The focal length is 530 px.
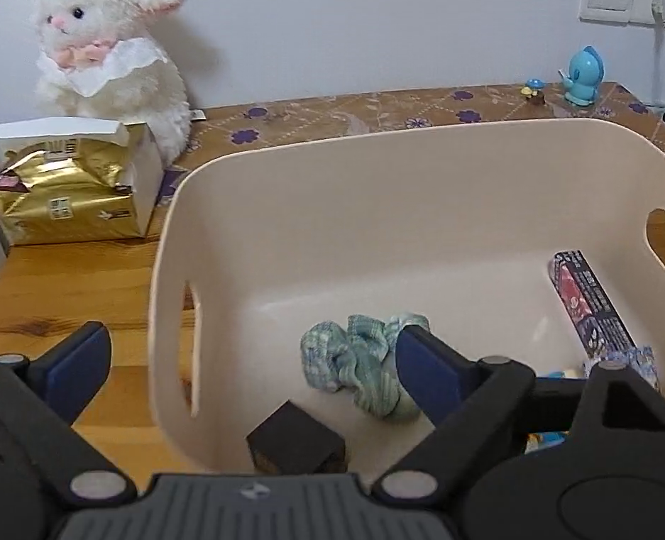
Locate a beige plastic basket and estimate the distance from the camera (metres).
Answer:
(468,139), 0.313 metres

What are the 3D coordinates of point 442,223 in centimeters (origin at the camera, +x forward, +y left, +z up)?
(34.8, -7.4, 2.9)

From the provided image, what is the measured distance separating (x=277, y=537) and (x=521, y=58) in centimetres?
67.7

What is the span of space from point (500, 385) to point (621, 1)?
696mm

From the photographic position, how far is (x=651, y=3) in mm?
569

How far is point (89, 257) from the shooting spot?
407 millimetres

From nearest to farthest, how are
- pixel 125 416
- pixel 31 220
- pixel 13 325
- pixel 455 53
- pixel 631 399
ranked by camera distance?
pixel 631 399, pixel 125 416, pixel 13 325, pixel 31 220, pixel 455 53

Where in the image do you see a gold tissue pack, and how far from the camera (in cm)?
(70, 189), 39.7 cm

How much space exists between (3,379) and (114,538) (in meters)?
0.048

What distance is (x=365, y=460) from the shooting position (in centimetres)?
28.1

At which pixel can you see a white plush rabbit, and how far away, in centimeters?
(106, 40), 42.3 centimeters

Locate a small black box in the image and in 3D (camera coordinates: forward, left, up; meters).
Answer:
(297, 441), at (0.253, 0.015, -0.085)

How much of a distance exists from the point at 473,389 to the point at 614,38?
697mm

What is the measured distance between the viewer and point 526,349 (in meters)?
0.329

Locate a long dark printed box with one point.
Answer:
(588,302)

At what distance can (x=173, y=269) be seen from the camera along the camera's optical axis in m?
0.243

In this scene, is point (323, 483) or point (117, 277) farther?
point (117, 277)

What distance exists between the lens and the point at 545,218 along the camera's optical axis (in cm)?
35.8

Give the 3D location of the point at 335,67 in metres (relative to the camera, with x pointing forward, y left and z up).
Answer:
(0.589, -0.007, 0.236)

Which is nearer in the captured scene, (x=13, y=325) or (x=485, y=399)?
(x=485, y=399)

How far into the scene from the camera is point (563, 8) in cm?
57.0

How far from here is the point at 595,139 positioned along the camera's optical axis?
32.0 centimetres

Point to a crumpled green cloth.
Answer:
(358,370)
